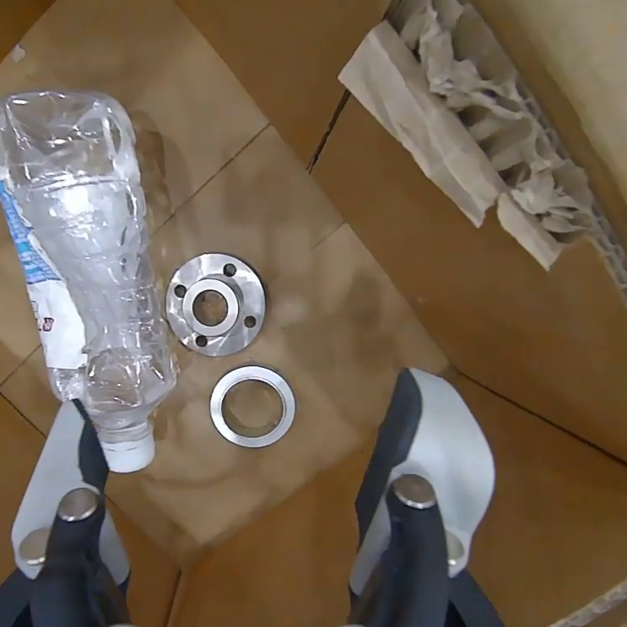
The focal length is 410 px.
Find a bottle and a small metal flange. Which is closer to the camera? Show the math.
Bottle: pixel (67, 176), depth ≈ 16.9 cm
Small metal flange: pixel (213, 272), depth ≈ 22.5 cm
Compare the depths: 16.9 < 22.5
Closer to the camera: bottle
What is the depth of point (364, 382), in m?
0.244
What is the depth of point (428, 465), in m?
0.086
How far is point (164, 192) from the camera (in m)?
0.218
